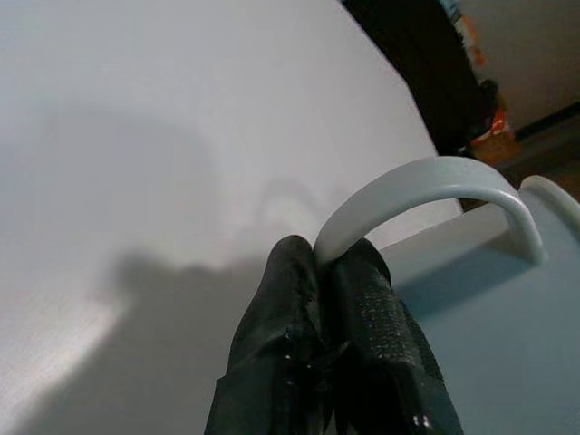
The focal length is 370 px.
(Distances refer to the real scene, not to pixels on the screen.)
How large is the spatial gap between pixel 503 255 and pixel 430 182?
0.123 ft

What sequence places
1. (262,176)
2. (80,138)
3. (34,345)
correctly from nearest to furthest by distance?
(34,345) < (80,138) < (262,176)

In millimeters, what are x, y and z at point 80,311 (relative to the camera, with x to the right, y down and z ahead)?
(-56, 25, 99)

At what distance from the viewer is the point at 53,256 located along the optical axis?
98 millimetres

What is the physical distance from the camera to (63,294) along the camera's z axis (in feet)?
0.320

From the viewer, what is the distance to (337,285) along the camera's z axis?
0.073m

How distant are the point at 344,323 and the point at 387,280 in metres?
0.017

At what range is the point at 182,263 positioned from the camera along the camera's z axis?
12.7cm

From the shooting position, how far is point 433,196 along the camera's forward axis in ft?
0.235

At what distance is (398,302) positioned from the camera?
69 millimetres

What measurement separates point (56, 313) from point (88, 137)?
0.182 ft

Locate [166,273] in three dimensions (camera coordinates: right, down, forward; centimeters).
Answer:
(-3.9, 1.8, 12.0)

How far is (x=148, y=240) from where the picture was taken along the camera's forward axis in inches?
4.74

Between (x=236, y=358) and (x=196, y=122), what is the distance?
0.406ft

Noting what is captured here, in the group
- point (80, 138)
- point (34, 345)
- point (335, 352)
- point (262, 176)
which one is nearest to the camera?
point (335, 352)

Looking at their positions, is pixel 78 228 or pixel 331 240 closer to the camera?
pixel 331 240

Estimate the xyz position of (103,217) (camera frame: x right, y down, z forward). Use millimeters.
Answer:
(-56, 0, 112)

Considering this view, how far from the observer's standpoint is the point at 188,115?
161 millimetres

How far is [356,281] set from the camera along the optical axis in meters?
0.071

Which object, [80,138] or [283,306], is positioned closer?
[283,306]

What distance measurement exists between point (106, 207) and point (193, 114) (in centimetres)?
6.7

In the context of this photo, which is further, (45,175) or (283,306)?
(45,175)

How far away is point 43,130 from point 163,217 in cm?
4.4
